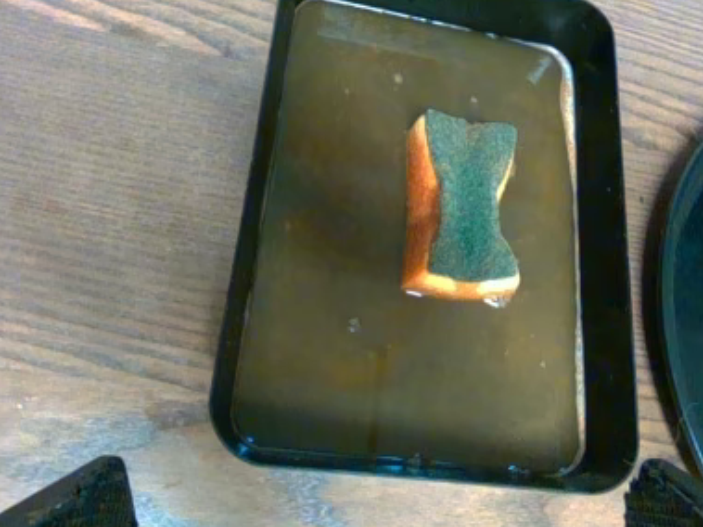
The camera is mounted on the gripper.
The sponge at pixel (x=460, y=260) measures 4.6cm across.
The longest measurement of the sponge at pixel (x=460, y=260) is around 9.1cm.
